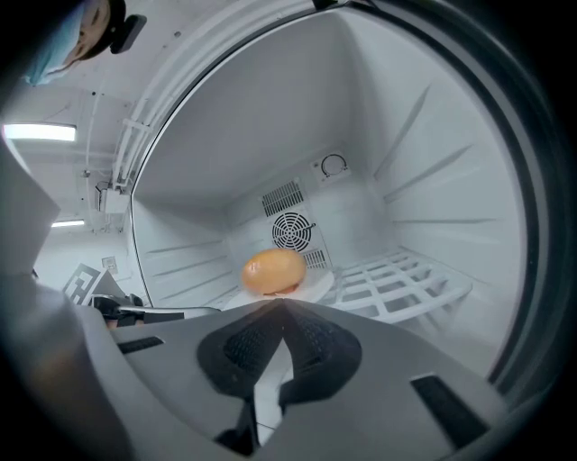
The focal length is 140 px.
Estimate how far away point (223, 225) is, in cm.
33.2
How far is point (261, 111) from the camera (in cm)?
12.6
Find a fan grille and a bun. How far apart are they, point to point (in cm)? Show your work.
Fan grille: at (293, 231), depth ~ 26.6 cm
Bun: at (272, 271), depth ~ 16.0 cm
Gap in the image plane ~ 5.7 cm
Depth gap = 26.6 - 16.0 = 10.6 cm
Total distance = sqrt(gap in the image plane**2 + depth gap**2) = sqrt(5.7**2 + 10.6**2) = 12.0 cm
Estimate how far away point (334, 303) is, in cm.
12.2
